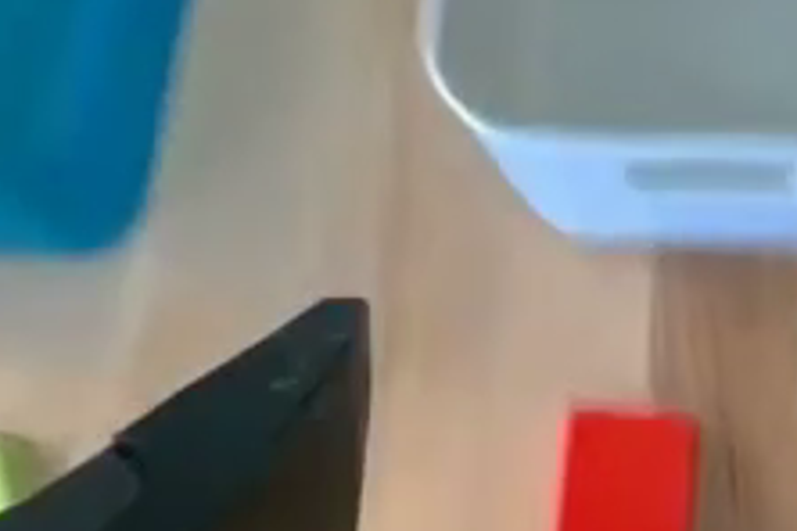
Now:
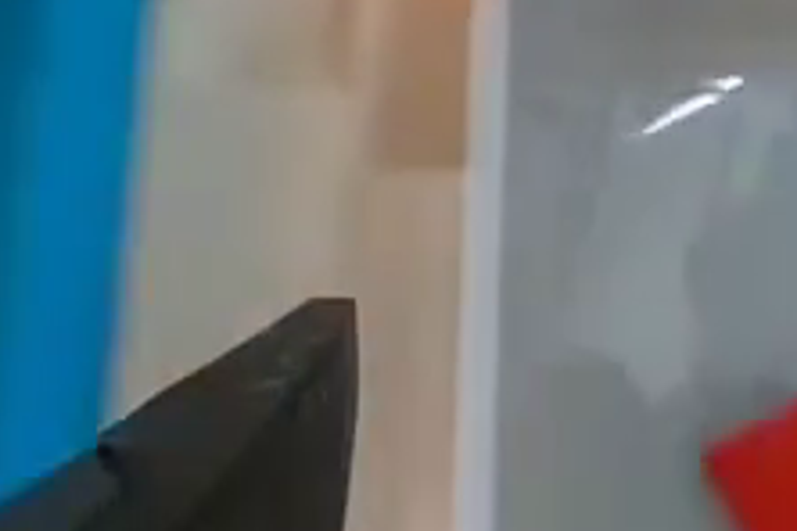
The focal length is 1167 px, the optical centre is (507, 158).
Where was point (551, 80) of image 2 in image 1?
out of view
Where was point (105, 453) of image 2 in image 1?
on the gripper
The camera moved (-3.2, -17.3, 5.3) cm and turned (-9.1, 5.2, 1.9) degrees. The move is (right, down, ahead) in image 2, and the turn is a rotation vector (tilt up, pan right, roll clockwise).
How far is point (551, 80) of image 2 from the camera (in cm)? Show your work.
In image 1: out of view, so can't triangulate
Estimated depth ~ 27.1 cm
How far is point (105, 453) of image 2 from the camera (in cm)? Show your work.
In image 1: it moves with the camera, so can't triangulate
Estimated depth ~ 7.4 cm
